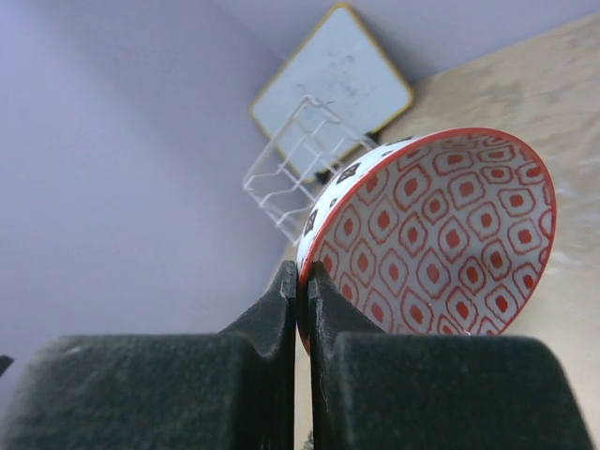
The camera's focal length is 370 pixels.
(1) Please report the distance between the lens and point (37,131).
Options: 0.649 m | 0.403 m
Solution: 0.649 m
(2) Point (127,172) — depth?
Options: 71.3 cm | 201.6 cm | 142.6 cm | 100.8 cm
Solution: 71.3 cm
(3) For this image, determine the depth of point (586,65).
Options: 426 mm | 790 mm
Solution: 426 mm
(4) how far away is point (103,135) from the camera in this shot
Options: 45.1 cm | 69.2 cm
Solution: 69.2 cm
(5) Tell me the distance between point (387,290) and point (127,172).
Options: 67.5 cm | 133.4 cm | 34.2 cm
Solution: 67.5 cm
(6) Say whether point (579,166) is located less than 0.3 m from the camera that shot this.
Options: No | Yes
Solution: No
